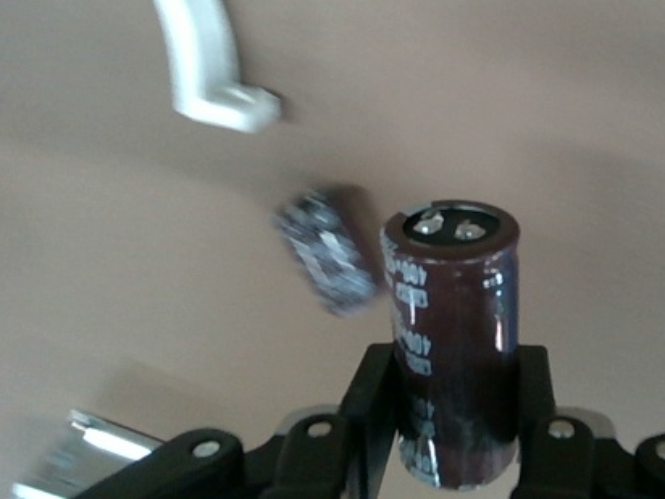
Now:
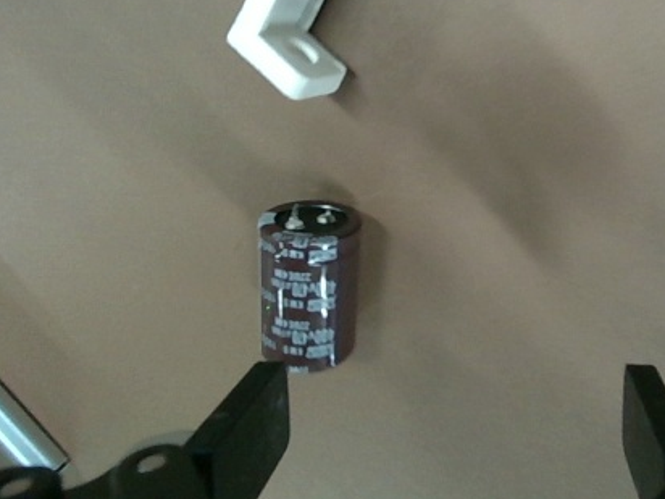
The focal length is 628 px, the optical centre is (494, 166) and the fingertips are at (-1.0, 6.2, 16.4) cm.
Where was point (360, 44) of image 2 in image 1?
[275, 71]
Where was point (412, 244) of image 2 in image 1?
[391, 190]
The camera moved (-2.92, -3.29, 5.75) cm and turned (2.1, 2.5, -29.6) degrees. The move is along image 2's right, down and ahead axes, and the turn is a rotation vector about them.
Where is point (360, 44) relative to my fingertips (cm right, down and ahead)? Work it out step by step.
Match in image 1: (275, 71)
Lens distortion: small
Corrected for the turn = (275, 71) rotated by (-2.1, -2.5, 29.6) degrees = (318, -11)
Shift in y = -11 - 44 = -55 px
Pixels from centre = -11 - 166 = -177 px
Depth = (focal length * move down - pixels from centre * move ahead) / shift = (628 * (-3.29) - (-177) * 5.75) / (-55) = (-2066.12 - (-1017.75)) / (-55) = -1048.37 / (-55) = 19.1 cm
Right of the camera = (x - centre x) * depth / focal length = (360 - 494) * 19.1 / 628 = -4.1 cm
Down from the camera = (y - centre y) * depth / focal length = (44 - 166) * 19.1 / 628 = -3.7 cm
From the fingertips = (right, down, depth) - fingertips = (-4.1, -3.7, 19.1) - (-1.0, 6.2, 16.4) = (-3.1, -9.9, 2.7) cm
Between the fingers? no
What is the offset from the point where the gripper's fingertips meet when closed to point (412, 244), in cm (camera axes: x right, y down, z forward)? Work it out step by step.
Match in image 1: (391, 190)
Lens distortion: small
Corrected for the turn = (391, 190) rotated by (-2.1, -2.5, 29.6) degrees = (360, 151)
Shift in y = 151 - 244 = -93 px
Pixels from centre = 151 - 166 = -15 px
Depth = (focal length * move down - pixels from centre * move ahead) / shift = (628 * (-3.29) - (-15) * 5.75) / (-93) = (-2066.12 - (-86.25)) / (-93) = -1979.87 / (-93) = 21.3 cm
Right of the camera = (x - centre x) * depth / focal length = (412 - 494) * 21.3 / 628 = -2.8 cm
Down from the camera = (y - centre y) * depth / focal length = (244 - 166) * 21.3 / 628 = 2.6 cm
From the fingertips = (right, down, depth) - fingertips = (-2.8, 2.6, 21.3) - (-1.0, 6.2, 16.4) = (-1.8, -3.6, 4.9) cm
Between the fingers? no
